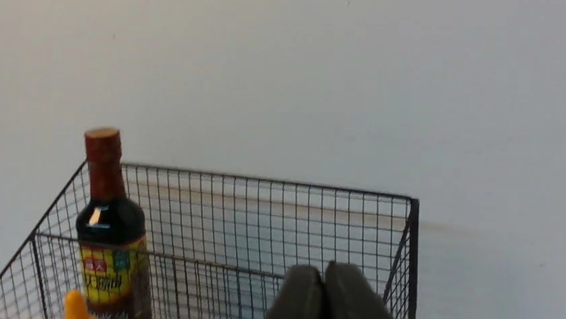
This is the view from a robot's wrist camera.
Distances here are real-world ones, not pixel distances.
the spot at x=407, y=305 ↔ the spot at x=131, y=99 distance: 14.4 inches.
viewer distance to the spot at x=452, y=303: 23.7 inches.
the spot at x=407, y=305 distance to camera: 21.9 inches.
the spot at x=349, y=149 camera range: 23.3 inches.
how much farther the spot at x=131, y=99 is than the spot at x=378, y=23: 5.7 inches.
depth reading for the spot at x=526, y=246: 21.7 inches.
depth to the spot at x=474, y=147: 21.3 inches.
